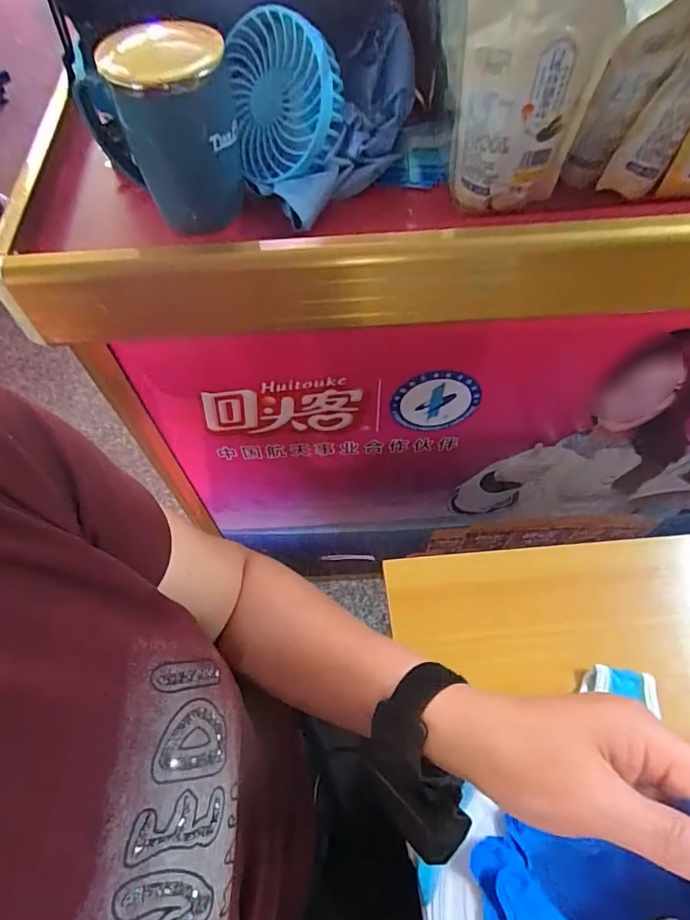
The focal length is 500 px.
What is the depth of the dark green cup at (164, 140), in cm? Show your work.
Edge pixels: (156, 21), (188, 235)
Actual size ≈ 16.1 cm
Size in the image = √((188 − 156)² + (235 − 21)²) = 216 px
Depth = focal length × actual size / size in the image = 500 × 16.1 / 216 = 37.3 cm
